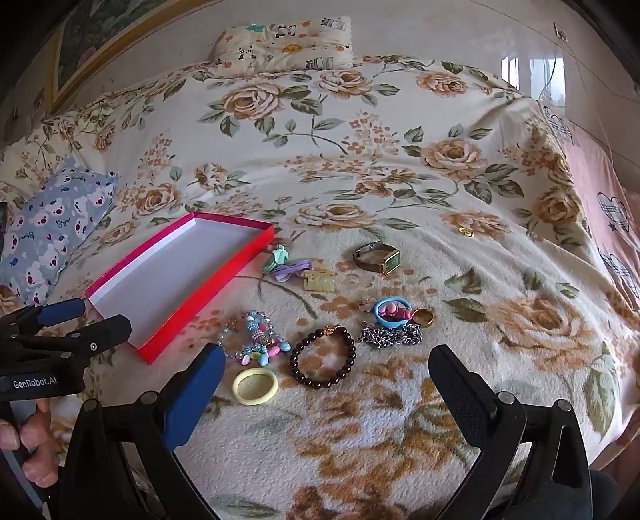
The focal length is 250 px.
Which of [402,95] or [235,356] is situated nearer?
[235,356]

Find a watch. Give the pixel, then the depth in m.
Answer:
(378, 258), 0.329 m

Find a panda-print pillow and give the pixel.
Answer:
(286, 42)

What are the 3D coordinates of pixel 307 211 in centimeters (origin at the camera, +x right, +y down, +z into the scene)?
(-3.4, -12.1, 46.1)

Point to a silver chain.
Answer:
[391,333]

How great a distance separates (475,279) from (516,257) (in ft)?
0.407

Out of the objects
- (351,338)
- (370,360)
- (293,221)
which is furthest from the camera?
(293,221)

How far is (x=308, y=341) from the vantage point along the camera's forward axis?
8.87 inches

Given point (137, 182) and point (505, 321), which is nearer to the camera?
point (505, 321)

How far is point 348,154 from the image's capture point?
59.1 cm

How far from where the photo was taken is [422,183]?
0.545 metres

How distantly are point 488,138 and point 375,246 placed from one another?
0.537 meters

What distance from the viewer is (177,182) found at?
1.911 ft

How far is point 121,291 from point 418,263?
459 mm

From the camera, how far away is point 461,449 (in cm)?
12.6

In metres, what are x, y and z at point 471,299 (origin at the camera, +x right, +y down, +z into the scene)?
(0.172, 0.029, 0.252)

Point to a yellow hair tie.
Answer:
[255,386]

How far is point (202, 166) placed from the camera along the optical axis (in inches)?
22.88

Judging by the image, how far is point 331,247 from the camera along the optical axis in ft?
1.192

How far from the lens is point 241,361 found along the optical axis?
0.209 m

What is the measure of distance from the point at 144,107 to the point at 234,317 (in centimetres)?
79.9

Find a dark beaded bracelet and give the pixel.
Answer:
(323, 357)
